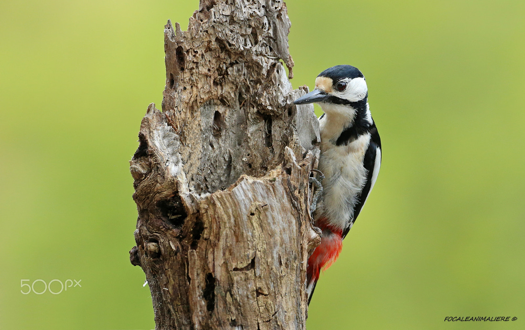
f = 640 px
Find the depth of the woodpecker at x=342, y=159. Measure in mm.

Roughly 490 mm

